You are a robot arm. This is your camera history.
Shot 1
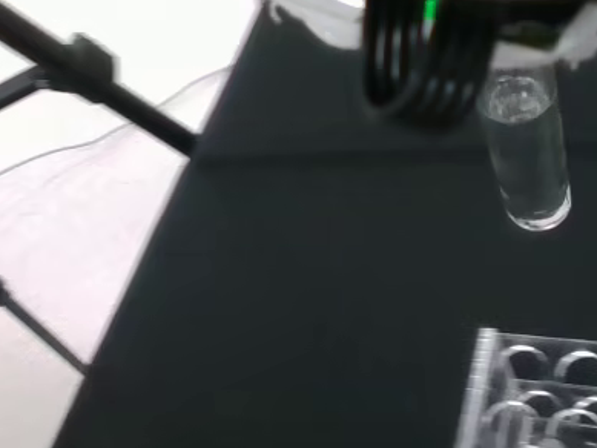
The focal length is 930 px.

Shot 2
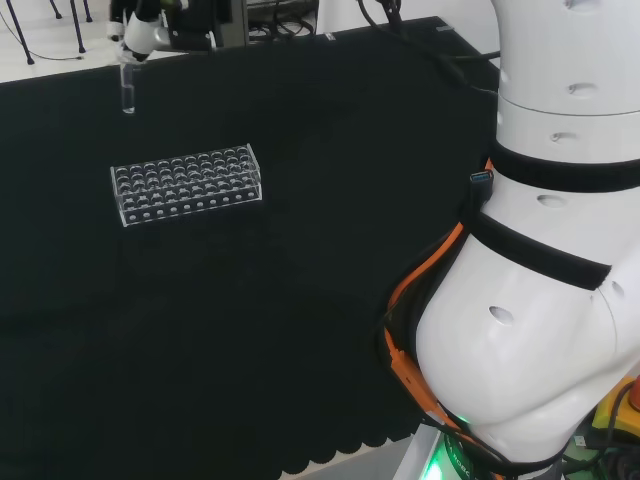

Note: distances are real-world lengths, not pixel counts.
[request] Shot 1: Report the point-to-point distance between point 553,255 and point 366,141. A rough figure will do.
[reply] 0.15 m.
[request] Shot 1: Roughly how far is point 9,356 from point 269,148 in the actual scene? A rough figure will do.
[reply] 1.17 m.
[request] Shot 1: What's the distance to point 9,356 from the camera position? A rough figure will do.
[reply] 1.65 m.
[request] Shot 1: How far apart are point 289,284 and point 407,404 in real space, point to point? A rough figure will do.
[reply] 0.11 m.
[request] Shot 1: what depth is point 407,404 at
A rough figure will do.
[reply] 0.46 m.
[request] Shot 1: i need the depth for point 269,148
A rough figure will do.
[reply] 0.62 m.
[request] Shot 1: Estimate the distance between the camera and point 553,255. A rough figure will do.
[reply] 0.48 m.
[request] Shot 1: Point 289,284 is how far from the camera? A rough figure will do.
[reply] 0.53 m.
